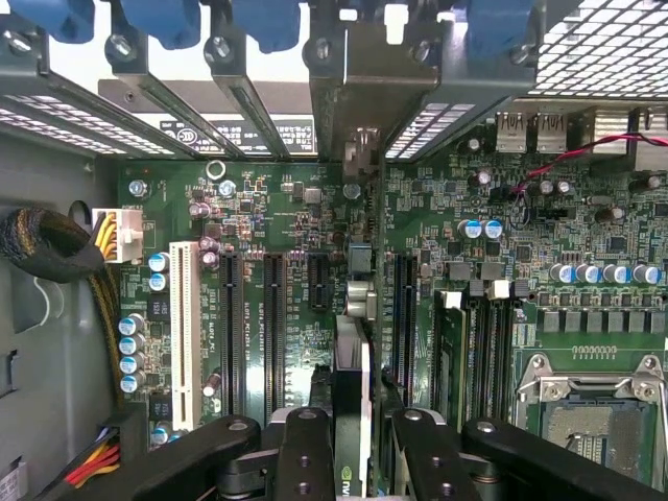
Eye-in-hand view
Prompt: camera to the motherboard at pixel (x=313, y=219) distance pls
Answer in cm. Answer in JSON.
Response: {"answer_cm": 19.4}

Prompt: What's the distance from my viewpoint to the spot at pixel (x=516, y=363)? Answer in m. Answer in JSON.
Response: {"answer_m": 0.200}

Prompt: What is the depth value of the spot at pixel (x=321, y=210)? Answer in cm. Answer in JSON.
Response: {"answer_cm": 19.4}

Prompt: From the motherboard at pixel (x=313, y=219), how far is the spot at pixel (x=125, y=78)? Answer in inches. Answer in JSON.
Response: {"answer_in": 4.5}

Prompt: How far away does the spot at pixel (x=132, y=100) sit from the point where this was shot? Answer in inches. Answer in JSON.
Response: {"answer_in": 4.2}

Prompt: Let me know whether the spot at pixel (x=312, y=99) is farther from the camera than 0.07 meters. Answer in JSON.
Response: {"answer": true}

